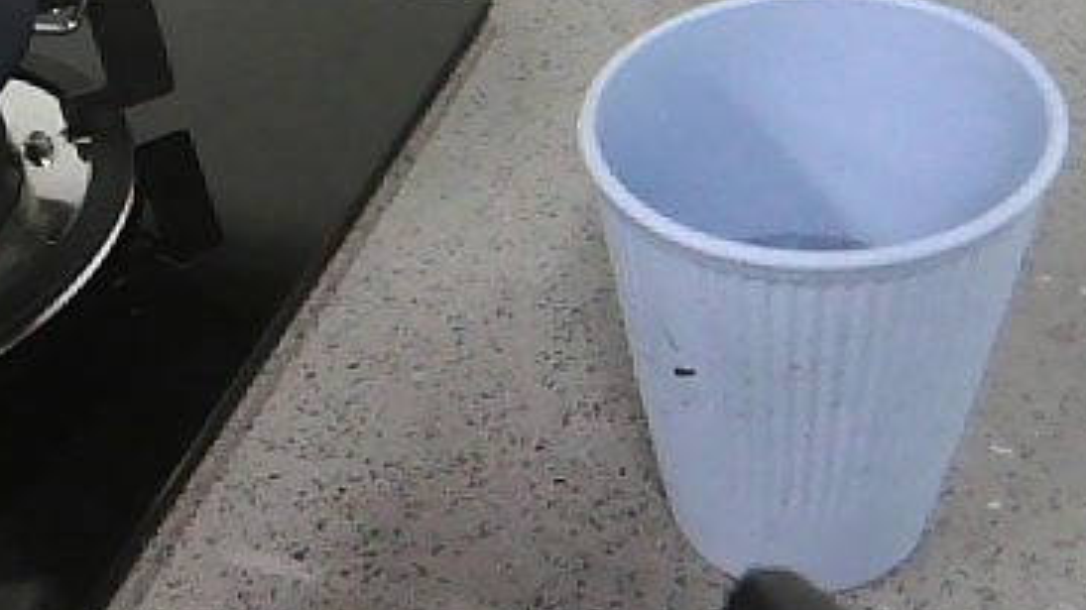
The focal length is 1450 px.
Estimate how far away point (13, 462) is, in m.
0.368
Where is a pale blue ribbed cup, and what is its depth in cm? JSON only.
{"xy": [825, 168], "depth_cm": 30.6}
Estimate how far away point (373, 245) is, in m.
0.423
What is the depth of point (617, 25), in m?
0.486
